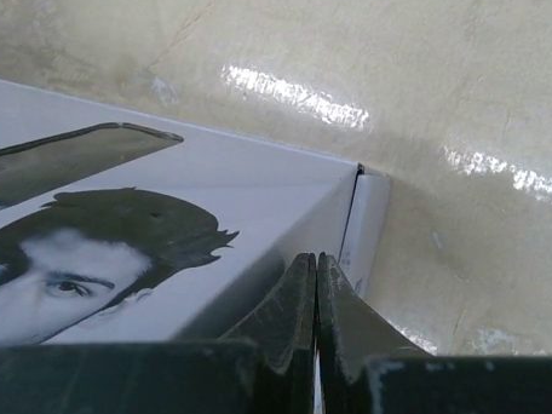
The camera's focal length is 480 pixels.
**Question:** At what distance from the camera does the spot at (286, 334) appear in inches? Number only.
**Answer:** 3.3

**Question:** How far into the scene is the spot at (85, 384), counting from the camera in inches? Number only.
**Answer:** 1.3

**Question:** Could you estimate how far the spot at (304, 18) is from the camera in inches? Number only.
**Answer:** 10.7

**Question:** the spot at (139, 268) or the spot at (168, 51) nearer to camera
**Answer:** spot at (139, 268)

